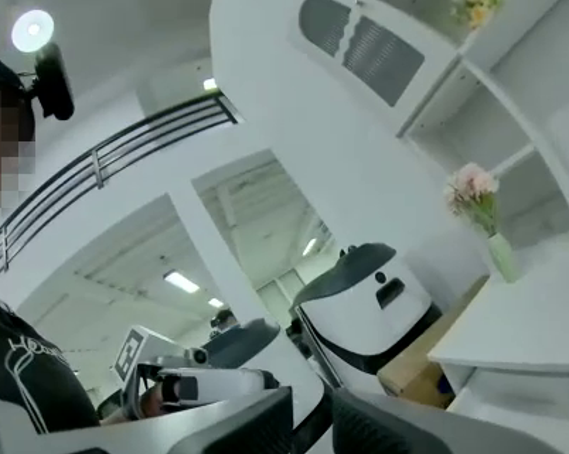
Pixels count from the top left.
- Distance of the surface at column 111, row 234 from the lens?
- It's roughly 174cm from the lens.
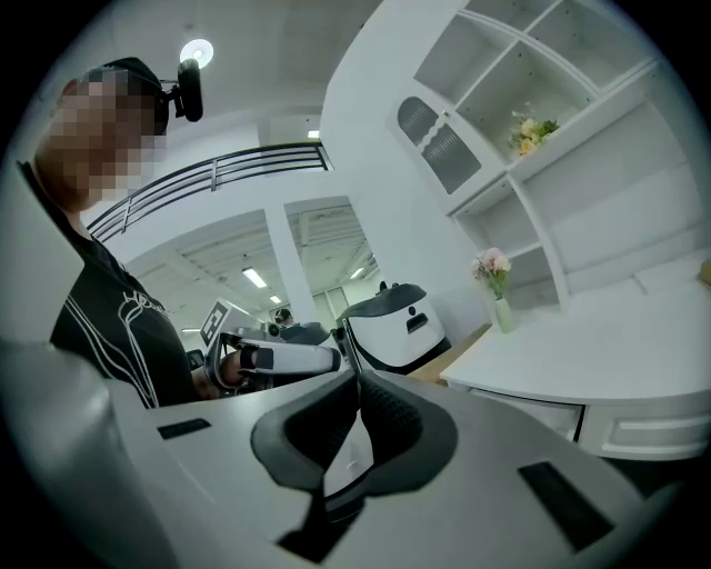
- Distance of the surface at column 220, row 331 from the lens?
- It's roughly 15cm from the lens.
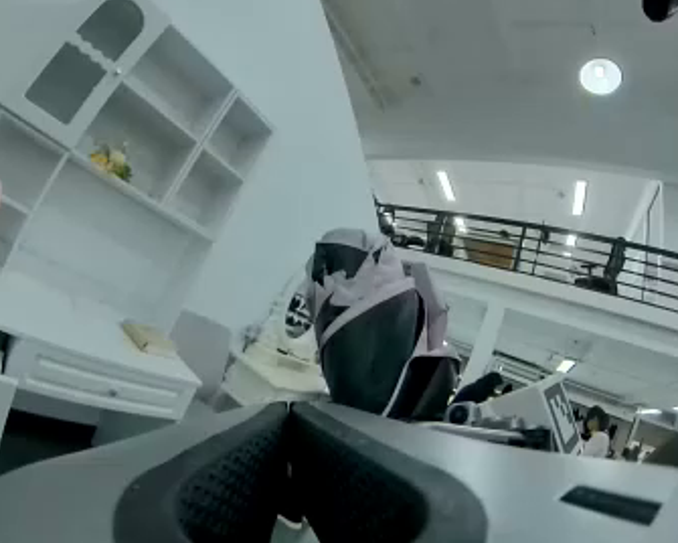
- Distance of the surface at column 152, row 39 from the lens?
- It's roughly 89cm from the lens.
